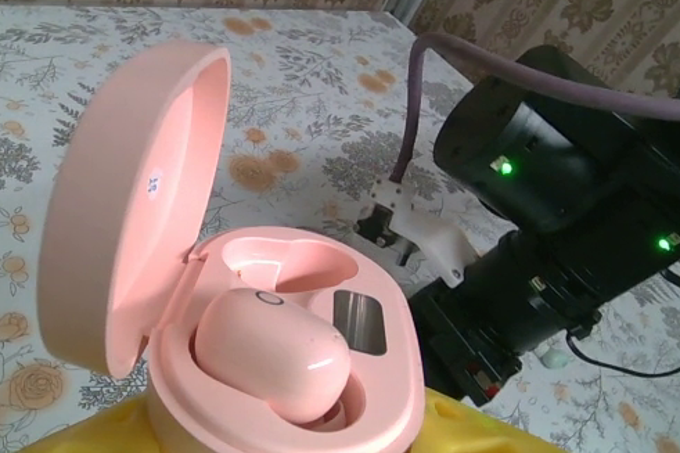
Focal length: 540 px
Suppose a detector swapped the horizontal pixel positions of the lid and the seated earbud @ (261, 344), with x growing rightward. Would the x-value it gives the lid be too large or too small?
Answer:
Too large.
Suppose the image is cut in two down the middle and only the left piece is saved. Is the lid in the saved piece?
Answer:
Yes.
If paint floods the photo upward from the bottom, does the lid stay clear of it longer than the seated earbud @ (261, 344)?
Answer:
Yes.
